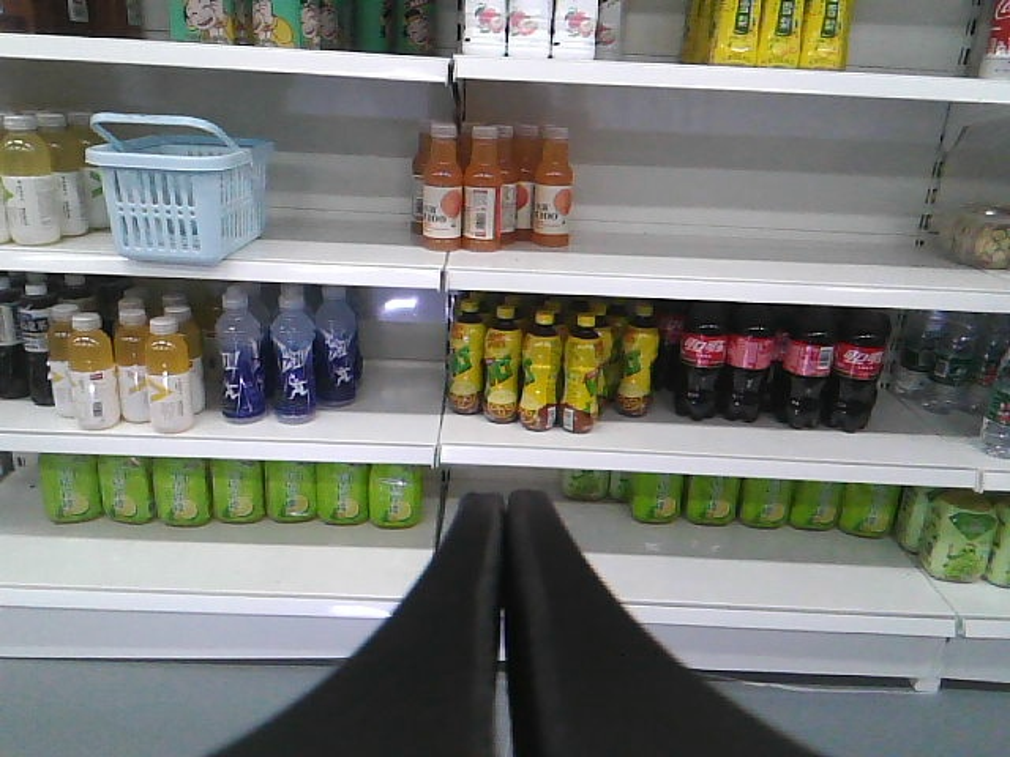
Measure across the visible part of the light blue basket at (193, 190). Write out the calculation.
Physical size ≈ 25.0 cm
Endpoints: (101, 186), (265, 194)
Size in pixels = sqrt((265 - 101)^2 + (194 - 186)^2) = 164 px
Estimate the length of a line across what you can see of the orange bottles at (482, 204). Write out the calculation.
Physical size ≈ 19.4 cm
Endpoints: (482, 125), (482, 249)
Size in pixels = 249 - 125 = 124 px
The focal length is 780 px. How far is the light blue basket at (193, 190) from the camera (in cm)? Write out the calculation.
Distance from the camera = focal length * physical size / size in pixels = 780 * 25.0 / 164 = 118.9 cm
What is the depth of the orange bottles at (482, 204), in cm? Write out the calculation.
Distance from the camera = focal length * physical size / size in pixels = 780 * 19.4 / 124 = 122.0 cm
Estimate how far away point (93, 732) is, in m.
1.202
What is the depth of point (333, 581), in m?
1.336
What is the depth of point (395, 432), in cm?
131.0
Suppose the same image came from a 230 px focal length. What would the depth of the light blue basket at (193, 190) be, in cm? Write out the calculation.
Distance from the camera = focal length * physical size / size in pixels = 230 * 25.0 / 164 = 35.1 cm
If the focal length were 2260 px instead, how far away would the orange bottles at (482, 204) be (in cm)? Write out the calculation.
Distance from the camera = focal length * physical size / size in pixels = 2260 * 19.4 / 124 = 353.6 cm
